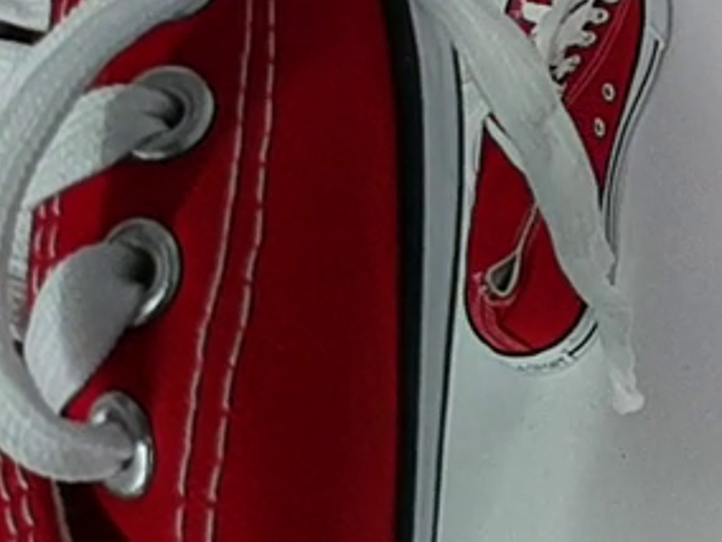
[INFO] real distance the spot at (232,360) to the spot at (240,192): 0.017 m.
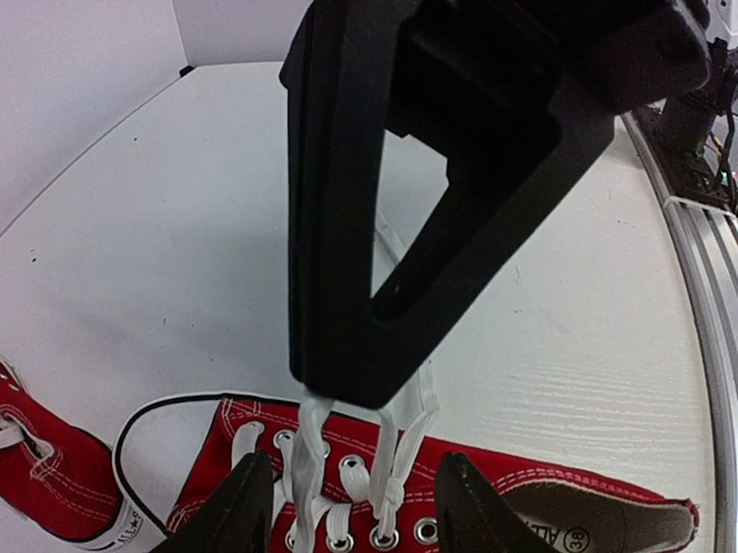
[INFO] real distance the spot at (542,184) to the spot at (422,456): 0.110 m.
